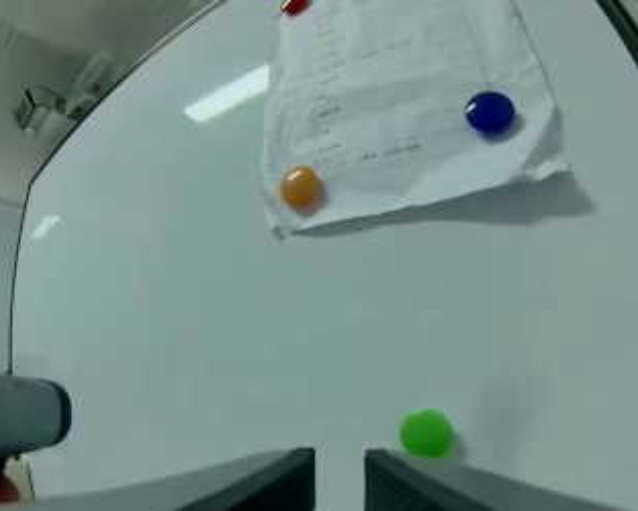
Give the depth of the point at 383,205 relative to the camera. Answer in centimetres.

Around 19.3 cm.

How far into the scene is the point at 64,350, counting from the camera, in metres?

Around 0.390 m.

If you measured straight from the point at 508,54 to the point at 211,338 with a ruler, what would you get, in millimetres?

Around 303 mm.

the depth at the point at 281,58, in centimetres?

Around 27.6 cm.

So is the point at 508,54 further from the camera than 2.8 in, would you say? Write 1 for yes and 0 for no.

1

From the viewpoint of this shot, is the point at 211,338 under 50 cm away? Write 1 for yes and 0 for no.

1

